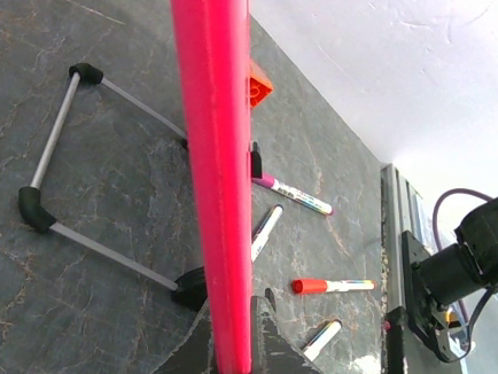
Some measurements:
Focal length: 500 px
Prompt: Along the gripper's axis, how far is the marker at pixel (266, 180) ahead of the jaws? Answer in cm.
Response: 25.8

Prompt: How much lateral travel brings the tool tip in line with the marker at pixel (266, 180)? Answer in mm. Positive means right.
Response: 23

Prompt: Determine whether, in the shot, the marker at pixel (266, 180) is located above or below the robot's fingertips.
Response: above

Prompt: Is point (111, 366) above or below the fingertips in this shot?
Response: below

